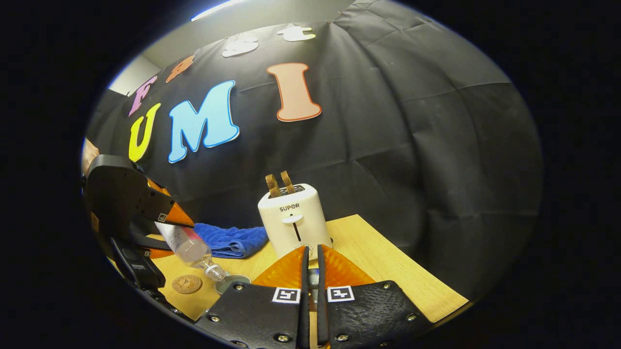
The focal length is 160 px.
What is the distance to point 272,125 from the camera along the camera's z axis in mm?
500

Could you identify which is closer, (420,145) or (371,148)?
(420,145)

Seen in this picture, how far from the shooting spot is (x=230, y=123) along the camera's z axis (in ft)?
1.50

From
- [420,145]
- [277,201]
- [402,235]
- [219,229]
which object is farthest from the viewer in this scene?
[219,229]

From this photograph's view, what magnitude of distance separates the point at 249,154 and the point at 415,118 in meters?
0.55

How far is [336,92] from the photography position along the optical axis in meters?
0.53

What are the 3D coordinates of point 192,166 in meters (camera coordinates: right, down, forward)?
(-0.442, -0.052, 0.454)

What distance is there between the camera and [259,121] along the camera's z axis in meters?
0.49

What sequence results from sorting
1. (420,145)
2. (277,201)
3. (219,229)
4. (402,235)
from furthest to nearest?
(219,229) > (402,235) > (420,145) > (277,201)

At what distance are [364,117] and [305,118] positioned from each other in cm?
21.2

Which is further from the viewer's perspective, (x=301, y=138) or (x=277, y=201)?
(x=301, y=138)

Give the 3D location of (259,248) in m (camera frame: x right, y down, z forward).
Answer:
(-0.141, 0.220, 0.372)

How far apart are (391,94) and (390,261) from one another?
0.55m

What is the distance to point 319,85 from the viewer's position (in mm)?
522

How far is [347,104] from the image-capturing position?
0.52 metres

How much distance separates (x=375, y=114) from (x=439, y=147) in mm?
261

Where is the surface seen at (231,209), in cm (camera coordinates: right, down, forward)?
(-28.7, 12.8, 49.9)

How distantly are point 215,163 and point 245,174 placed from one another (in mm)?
124

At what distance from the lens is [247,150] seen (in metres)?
0.49

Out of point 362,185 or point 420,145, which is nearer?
point 420,145

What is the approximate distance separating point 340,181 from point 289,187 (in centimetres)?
24.0

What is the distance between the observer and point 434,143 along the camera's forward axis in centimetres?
31.4

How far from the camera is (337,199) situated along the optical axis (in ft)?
1.77
